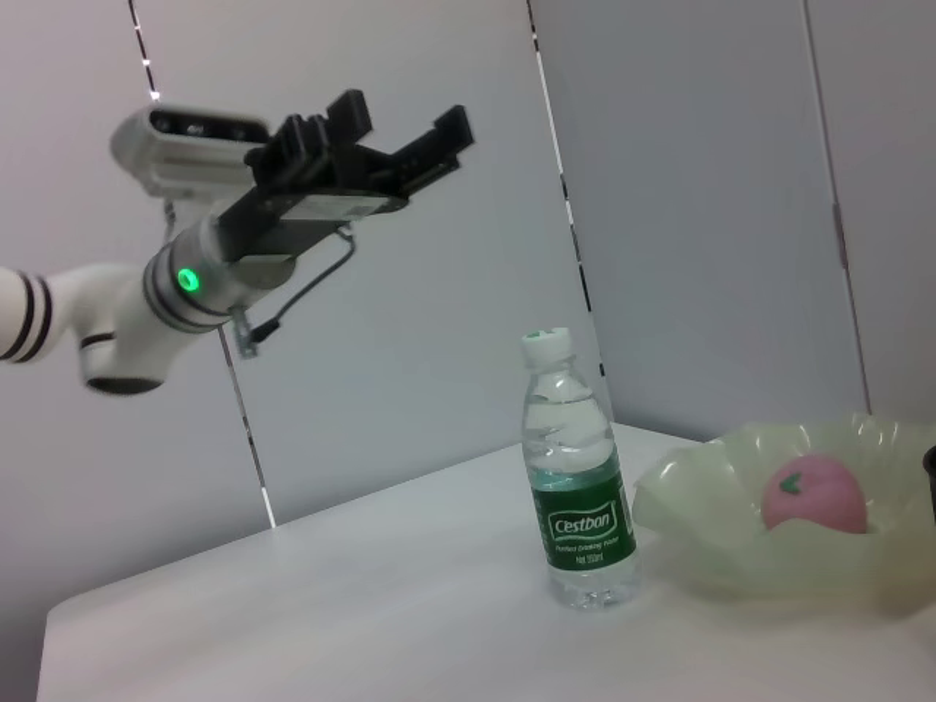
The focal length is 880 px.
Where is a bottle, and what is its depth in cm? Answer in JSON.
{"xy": [571, 452], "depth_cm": 54.8}
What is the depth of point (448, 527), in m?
0.792
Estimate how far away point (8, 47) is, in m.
0.796
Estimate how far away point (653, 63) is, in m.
0.792
